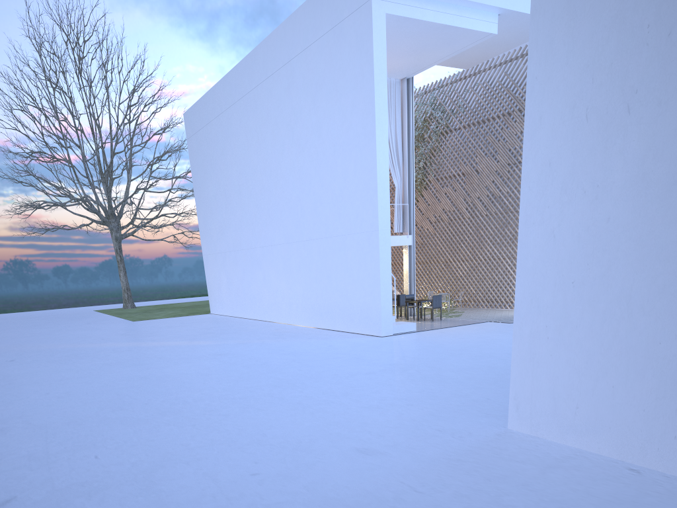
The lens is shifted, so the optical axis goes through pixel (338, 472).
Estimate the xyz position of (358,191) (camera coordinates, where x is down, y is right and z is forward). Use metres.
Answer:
(-3.82, 0.27, 7.39)

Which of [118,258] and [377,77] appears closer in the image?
[377,77]

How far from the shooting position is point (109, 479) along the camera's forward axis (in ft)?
9.63

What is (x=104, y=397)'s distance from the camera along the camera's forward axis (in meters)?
4.98

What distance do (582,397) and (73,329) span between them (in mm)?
12005

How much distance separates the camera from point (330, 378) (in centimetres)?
519

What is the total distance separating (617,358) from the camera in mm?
2646

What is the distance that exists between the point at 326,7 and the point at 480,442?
711 cm

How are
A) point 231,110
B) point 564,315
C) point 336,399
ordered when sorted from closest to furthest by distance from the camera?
point 564,315 → point 336,399 → point 231,110

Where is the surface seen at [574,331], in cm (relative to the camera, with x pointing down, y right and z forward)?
(-73, 122, 281)

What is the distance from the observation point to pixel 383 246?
7.30 m

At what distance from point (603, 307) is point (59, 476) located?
9.79ft

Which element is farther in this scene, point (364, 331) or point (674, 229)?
point (364, 331)

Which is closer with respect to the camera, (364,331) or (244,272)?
(364,331)

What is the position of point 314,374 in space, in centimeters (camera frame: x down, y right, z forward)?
(-98, -24, 542)

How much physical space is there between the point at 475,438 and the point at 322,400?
1.52 meters

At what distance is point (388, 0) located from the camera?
642 centimetres

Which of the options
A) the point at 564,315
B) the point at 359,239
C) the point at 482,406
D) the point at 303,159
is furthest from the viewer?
the point at 303,159

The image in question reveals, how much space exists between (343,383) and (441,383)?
88 centimetres

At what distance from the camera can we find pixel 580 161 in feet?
8.45

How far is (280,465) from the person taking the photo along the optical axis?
117 inches

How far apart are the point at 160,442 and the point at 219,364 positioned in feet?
9.94

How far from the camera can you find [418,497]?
2.48 meters
